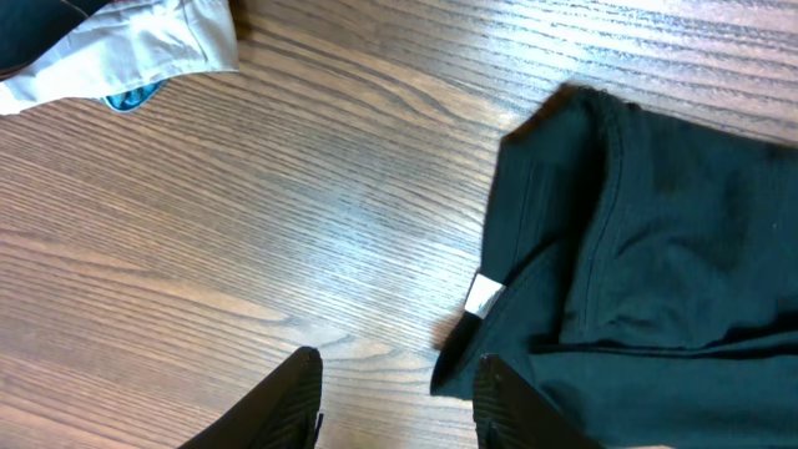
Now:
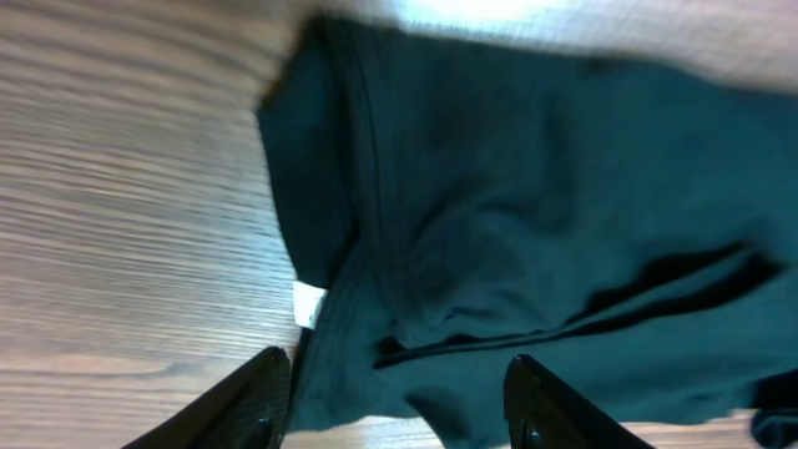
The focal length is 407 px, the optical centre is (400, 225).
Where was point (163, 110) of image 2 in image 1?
[346, 128]
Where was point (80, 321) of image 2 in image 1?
[237, 268]
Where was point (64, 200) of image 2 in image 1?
[260, 178]
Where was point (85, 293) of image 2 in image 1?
[248, 248]
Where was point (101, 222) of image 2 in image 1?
[278, 198]
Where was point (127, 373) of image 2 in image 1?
[254, 317]
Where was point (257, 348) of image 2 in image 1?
[356, 317]
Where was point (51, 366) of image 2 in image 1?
[205, 299]
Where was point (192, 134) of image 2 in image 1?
[360, 146]
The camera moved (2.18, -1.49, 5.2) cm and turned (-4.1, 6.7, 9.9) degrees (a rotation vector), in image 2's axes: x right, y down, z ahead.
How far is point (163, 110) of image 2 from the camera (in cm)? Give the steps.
Same point in image 1: (346, 128)
Lens distortion: small
With the camera's turn undone = (346, 128) rotated by (4.1, -6.7, -9.9) degrees = (276, 109)
Shift in x = 276 - 163 = 113 px
Pixels from centre = 276 - 400 = -124 px
Depth = (focal length · move right - pixels from centre · move ahead) / shift = (407 · 2.18 - (-124) · 5.2) / 113 = (887.26 - (-644.8)) / 113 = 1532.06 / 113 = 13.6 cm
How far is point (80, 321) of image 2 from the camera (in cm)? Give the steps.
Same point in image 1: (237, 268)
Lens distortion: small
With the camera's turn undone = (237, 268) rotated by (4.1, -6.7, -9.9) degrees = (189, 273)
Shift in x = 189 - 80 = 109 px
Pixels from centre = 189 - 400 = -211 px
Depth = (focal length · move right - pixels from centre · move ahead) / shift = (407 · 2.18 - (-211) · 5.2) / 109 = (887.26 - (-1097.2)) / 109 = 1984.46 / 109 = 18.2 cm
